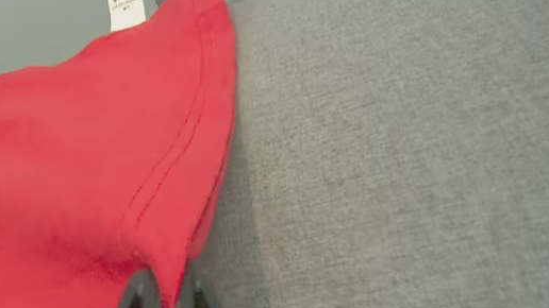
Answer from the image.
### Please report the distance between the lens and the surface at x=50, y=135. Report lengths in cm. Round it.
19 centimetres

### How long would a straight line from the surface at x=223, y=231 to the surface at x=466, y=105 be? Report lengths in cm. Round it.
9 centimetres

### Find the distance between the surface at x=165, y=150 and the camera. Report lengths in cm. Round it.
16 centimetres

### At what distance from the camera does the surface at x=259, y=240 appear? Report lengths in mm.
164 millimetres

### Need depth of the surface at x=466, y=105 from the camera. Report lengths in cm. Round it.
19 centimetres

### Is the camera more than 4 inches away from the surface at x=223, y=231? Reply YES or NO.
YES

